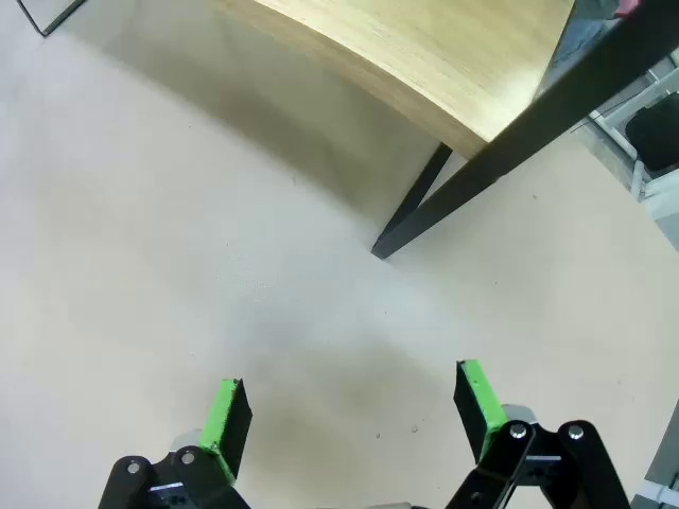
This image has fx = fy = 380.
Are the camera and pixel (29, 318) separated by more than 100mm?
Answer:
Yes
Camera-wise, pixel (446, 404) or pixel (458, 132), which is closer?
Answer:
pixel (458, 132)
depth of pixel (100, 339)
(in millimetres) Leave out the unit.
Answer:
226
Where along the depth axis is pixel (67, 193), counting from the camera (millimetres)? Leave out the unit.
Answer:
238
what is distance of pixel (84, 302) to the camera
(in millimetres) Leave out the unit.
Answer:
228
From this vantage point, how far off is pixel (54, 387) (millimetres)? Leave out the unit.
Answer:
214
